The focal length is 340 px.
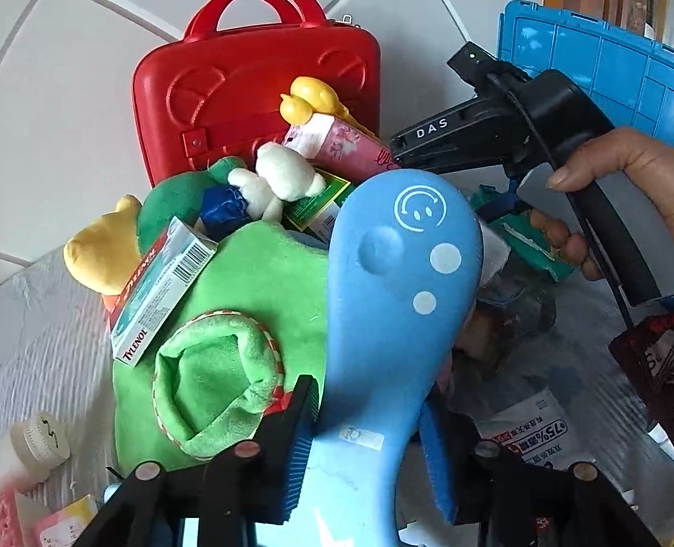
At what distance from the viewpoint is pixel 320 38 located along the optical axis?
30.5cm

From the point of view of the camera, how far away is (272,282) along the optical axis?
192mm

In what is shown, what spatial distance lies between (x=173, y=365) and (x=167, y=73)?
0.269m

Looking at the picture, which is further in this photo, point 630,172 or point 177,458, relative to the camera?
point 177,458

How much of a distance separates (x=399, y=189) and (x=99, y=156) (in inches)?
20.01

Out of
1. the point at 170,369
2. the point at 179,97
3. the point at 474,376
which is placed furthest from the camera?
the point at 179,97

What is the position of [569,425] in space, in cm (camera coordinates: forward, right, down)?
(17.5, 16.0, 10.4)

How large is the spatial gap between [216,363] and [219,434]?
4.1cm

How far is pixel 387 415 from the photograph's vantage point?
0.310ft

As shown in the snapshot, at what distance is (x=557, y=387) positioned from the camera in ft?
0.736

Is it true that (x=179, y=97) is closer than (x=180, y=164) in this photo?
Yes

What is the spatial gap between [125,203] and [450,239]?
1.030 ft

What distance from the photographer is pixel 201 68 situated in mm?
267

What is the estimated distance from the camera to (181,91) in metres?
0.269

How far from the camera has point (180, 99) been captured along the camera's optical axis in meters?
0.274

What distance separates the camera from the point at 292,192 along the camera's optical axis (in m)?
0.250

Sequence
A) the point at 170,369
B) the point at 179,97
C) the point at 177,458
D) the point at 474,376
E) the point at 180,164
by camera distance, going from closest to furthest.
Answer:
the point at 177,458
the point at 170,369
the point at 474,376
the point at 179,97
the point at 180,164

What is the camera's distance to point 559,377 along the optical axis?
23.1 centimetres

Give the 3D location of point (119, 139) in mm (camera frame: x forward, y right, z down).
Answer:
(398, -326, -204)

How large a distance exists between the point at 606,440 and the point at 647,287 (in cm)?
16.4

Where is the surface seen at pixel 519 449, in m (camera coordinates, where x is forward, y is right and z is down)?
(0.172, 0.117, 0.112)

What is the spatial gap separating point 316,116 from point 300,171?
9.3 centimetres
